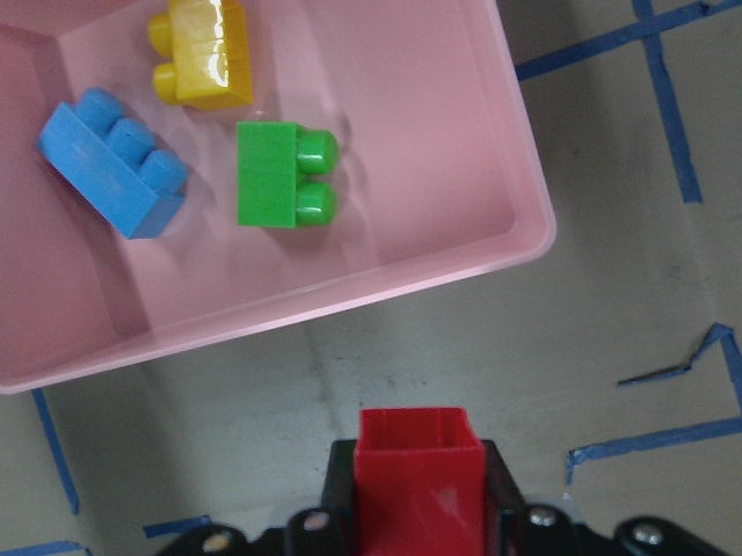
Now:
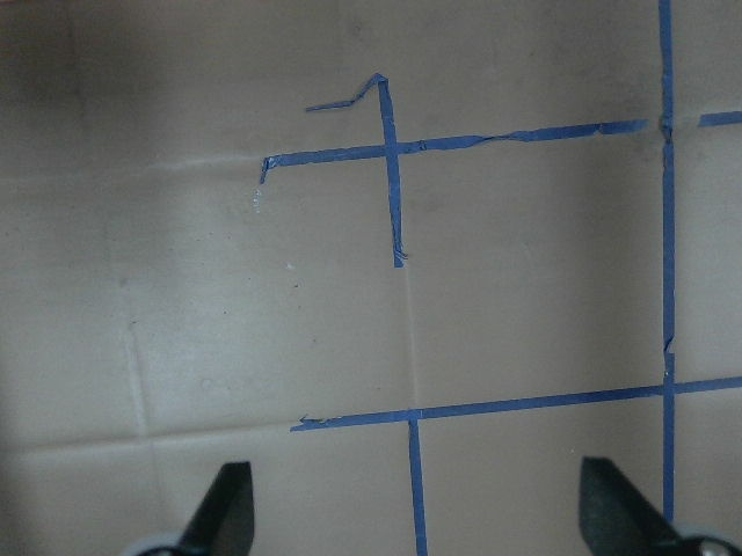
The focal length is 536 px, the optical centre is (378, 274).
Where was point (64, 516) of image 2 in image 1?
out of view
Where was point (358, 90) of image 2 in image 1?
[692, 351]
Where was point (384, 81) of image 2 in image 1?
[730, 334]
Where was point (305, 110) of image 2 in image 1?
[617, 385]
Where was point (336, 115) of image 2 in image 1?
[663, 385]
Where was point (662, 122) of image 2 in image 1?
out of view
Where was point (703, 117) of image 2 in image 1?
out of view
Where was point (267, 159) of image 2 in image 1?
[571, 452]
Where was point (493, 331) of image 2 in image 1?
out of view
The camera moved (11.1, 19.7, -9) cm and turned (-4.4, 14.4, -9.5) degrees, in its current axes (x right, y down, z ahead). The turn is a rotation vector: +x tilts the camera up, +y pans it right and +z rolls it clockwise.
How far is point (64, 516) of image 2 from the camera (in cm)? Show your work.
Same point in image 1: out of view, so can't triangulate
Depth by eye ~ 50.7 cm
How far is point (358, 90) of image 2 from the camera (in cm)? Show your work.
Same point in image 1: (692, 351)
Lens distortion: small
Without the rotation = (692, 351) rotated by (4.4, -14.4, 9.5) degrees = (518, 338)
Disparity in y = 338 - 90 = 248 px
Pixels from centre = 338 - 274 = 64 px
Depth = (focal length * move down - pixels from centre * move ahead) / disparity = (536 * 19.7 - 64 * (-9)) / 248 = (10559.2 - (-576)) / 248 = 11135.2 / 248 = 44.9 cm
